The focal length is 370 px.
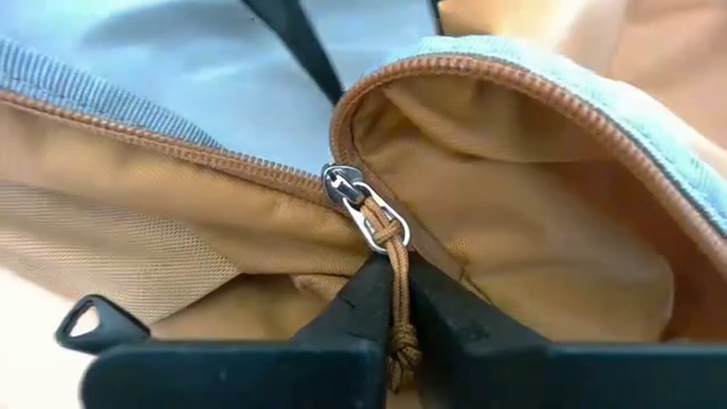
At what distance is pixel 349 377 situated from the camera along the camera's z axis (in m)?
0.034

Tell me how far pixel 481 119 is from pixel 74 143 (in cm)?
12.2

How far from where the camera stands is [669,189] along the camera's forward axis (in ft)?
0.231

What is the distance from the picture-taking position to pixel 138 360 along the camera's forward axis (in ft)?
0.110

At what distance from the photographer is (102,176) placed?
0.114 meters

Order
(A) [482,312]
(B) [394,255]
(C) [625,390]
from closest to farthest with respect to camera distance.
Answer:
(C) [625,390], (A) [482,312], (B) [394,255]

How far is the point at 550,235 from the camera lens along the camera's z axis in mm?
99

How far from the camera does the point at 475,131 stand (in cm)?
9.4

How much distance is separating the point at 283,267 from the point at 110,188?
59 mm

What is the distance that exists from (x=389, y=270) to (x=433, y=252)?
0.070 feet

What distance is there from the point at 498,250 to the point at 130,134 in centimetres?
11.3

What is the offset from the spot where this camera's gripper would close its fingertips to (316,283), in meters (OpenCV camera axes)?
(-0.024, 0.006, 0.004)

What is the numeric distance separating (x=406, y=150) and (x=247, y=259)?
61mm

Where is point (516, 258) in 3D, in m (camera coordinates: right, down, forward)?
(0.044, 0.015, 0.103)

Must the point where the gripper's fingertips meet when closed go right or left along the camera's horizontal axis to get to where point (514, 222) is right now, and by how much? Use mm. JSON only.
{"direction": "right", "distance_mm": 31}

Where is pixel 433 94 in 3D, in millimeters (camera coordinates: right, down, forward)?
(18, -27, 91)

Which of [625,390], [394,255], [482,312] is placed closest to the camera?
[625,390]

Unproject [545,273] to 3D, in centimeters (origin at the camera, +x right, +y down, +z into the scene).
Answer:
(5.2, 2.0, 10.3)

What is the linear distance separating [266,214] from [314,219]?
0.014 meters

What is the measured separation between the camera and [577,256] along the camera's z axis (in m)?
0.100

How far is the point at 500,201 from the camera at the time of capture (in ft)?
0.328

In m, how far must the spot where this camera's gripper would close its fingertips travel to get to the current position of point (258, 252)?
0.044

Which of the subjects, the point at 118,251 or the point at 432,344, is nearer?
the point at 432,344

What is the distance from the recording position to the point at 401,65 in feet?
0.275

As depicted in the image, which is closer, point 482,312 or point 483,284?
point 482,312

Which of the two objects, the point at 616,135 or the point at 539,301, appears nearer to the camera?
the point at 616,135
